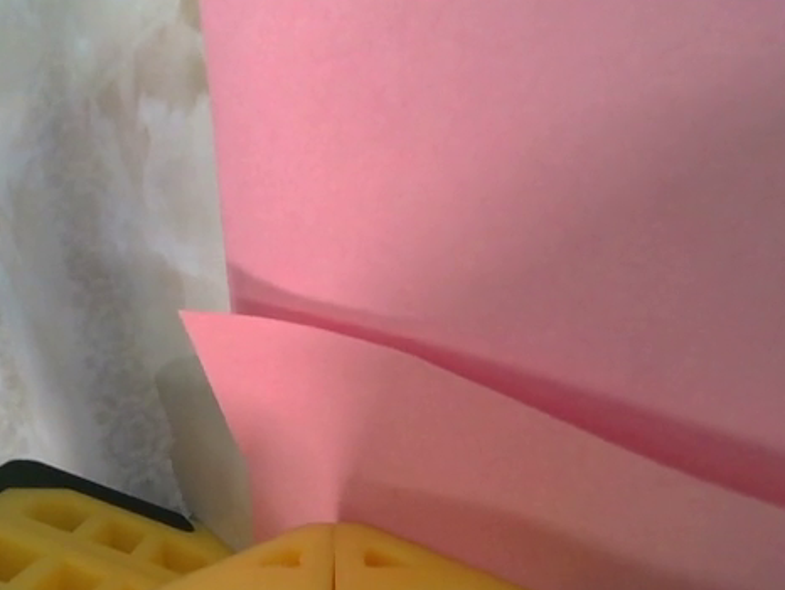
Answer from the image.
Q: Would you say the paper at <553, 130> is left or right of the gripper?
A: right
